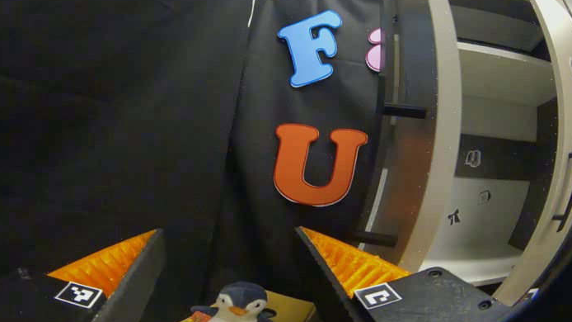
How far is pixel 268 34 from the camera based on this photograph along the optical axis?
3.503 feet

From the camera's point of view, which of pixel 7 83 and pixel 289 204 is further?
pixel 289 204

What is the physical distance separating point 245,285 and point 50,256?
48.2 cm

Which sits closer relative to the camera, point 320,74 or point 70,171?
point 70,171

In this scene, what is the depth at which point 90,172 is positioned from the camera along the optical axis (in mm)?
509

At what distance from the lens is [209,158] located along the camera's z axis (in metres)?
0.934

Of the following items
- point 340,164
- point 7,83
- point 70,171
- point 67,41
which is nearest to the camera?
point 7,83

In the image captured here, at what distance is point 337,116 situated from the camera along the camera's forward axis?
992 mm

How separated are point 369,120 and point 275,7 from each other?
2.511 feet

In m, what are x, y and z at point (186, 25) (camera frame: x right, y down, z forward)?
(-0.301, -0.482, 0.681)

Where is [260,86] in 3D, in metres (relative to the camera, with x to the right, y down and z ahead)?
(-0.098, -0.346, 1.036)

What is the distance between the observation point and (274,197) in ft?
3.290

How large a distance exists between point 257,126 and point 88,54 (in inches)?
27.17

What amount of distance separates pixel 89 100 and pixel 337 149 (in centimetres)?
80.7

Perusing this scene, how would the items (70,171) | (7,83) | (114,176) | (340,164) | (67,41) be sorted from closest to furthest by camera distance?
(7,83) < (67,41) < (70,171) < (114,176) < (340,164)

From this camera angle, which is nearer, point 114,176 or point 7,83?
point 7,83

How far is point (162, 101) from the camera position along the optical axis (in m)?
0.674

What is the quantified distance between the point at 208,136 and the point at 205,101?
14.5 cm

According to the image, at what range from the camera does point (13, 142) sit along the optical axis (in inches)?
12.22

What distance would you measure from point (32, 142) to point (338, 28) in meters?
1.173

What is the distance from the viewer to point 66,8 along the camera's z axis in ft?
1.039

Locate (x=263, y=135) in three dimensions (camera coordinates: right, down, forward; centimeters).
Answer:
(-8.7, -11.0, 101.6)

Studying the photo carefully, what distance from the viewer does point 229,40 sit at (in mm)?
912
